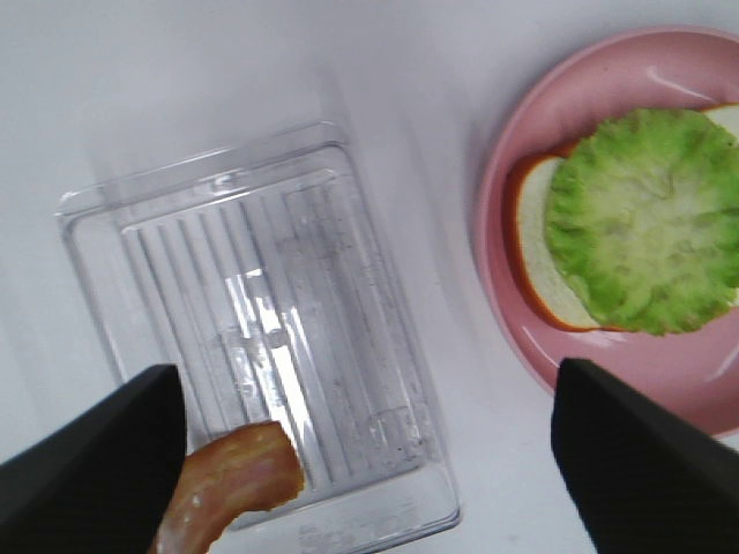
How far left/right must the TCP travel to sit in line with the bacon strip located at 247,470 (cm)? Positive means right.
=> -6.1
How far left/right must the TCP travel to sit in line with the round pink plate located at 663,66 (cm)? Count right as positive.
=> 16.0
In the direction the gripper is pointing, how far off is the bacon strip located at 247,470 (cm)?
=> 14.2
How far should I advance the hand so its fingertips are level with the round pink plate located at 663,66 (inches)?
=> 8.5
